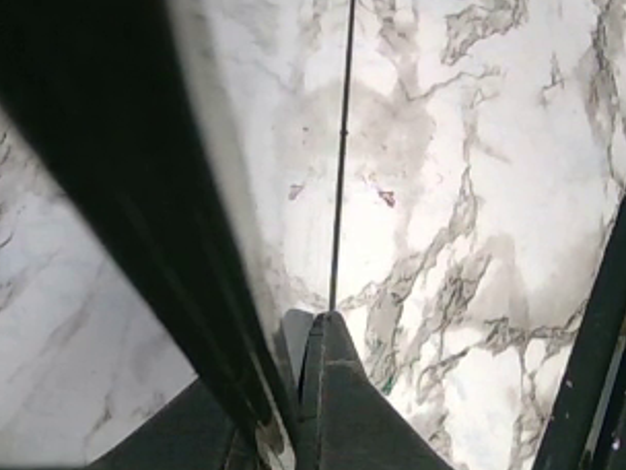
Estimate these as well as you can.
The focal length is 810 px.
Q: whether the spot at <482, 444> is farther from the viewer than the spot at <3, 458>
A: yes
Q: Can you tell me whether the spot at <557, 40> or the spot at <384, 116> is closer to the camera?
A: the spot at <384, 116>
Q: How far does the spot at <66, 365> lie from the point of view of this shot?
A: 25.7 centimetres
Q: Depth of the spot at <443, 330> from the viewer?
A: 32.6 centimetres
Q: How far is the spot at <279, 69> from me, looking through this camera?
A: 32.7 centimetres
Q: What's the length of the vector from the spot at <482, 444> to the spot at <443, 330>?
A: 4.7 centimetres
